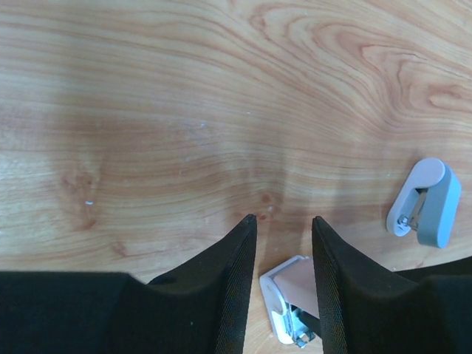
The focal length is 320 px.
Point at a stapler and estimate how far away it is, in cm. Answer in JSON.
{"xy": [422, 210], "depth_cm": 23.7}
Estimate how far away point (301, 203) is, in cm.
20.1
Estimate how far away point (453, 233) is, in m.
0.326
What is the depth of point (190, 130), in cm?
15.1
